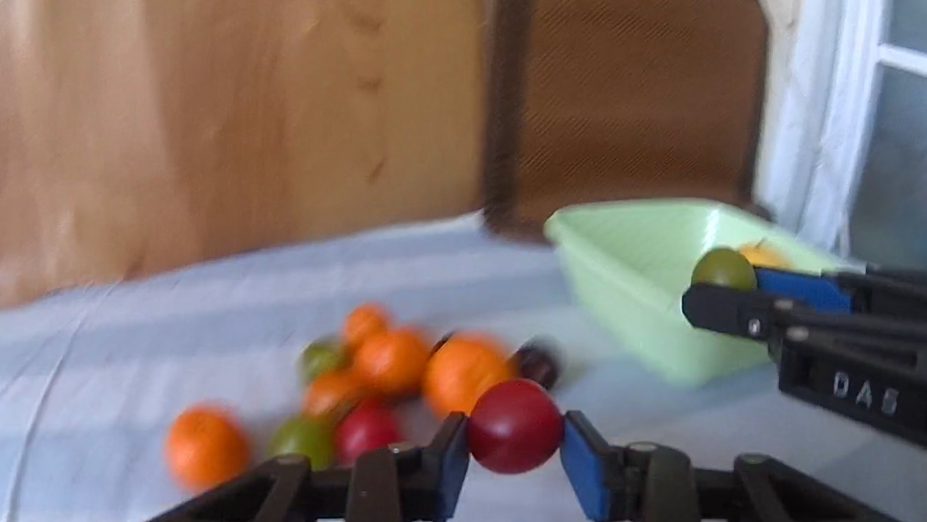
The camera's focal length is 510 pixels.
After rotating the image a quarter turn to the right, would the red fruit near (513, 426) sit below or above the single orange fruit near (205, 448)? below
To approach the single orange fruit near (205, 448), should a gripper at the image's centre head right or left in the picture? left
